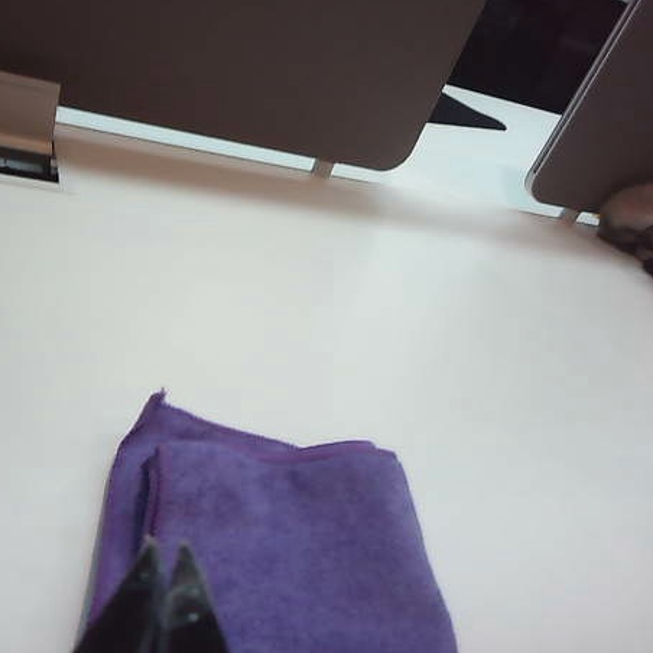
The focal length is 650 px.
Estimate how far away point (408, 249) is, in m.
0.675
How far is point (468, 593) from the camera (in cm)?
33.0
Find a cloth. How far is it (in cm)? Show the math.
Location: (276, 539)
Edge pixels: (106, 501), (434, 579)
Size in the image = sqrt((434 - 106)^2 + (579 - 501)^2) = 337 px
True size: about 15.4 cm
Distance from the camera = focal length * true size / size in the image = 650 * 15.4 / 337 = 29.7 cm
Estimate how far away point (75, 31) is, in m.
0.595
